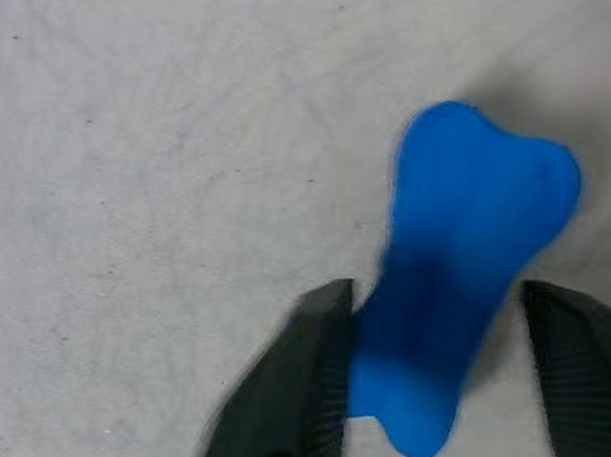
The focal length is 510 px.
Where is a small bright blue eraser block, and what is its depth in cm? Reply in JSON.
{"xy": [485, 195], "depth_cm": 8.8}
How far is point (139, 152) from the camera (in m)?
0.125
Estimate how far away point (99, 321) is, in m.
0.137
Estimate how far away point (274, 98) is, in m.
0.117
